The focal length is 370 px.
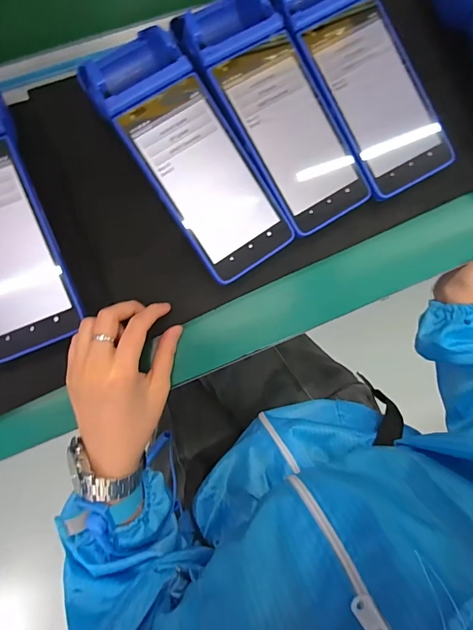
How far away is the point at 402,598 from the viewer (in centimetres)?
21.0

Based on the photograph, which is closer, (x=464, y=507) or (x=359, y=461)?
(x=464, y=507)

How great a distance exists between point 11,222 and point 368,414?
45.7 cm

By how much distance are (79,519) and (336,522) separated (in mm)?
193

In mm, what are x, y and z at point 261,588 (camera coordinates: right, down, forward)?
(14, 173, 257)

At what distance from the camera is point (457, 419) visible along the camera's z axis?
42.0 cm

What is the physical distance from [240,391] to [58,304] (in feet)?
0.915

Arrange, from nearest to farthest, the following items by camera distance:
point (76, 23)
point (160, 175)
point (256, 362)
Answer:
point (160, 175) → point (256, 362) → point (76, 23)

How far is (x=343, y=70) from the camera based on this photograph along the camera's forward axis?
32.0cm

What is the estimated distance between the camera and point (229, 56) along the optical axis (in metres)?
0.297

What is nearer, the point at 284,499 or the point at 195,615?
the point at 195,615

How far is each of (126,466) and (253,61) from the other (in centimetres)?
34.7

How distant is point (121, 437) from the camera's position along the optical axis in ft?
0.934

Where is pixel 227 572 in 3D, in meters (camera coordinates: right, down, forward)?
(-0.008, 0.177, 0.276)

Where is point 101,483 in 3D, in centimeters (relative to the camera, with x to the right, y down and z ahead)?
(-10.5, 12.8, 29.2)

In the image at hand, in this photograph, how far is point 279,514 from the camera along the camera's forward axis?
30.4 cm

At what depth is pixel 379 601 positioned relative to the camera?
0.704 feet

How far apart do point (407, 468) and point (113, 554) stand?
24.5 cm

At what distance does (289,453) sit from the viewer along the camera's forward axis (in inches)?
15.53

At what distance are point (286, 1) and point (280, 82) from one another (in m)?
0.068

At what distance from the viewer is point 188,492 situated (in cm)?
43.2

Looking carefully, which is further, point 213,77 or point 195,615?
point 213,77

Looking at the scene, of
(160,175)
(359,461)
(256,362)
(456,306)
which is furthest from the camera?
(256,362)
